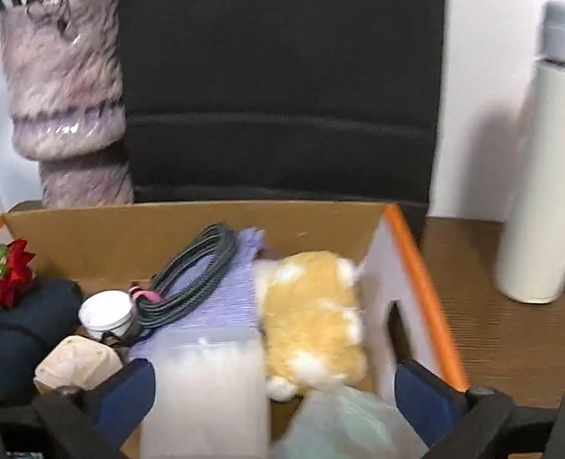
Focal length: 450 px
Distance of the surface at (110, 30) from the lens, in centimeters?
35.0 centimeters.
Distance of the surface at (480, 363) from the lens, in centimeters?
28.1 centimeters.
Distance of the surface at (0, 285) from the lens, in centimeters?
26.7 centimeters.
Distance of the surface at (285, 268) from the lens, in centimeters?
28.4 centimeters.
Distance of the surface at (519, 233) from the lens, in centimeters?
31.9 centimeters.
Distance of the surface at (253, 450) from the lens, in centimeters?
19.0 centimeters.
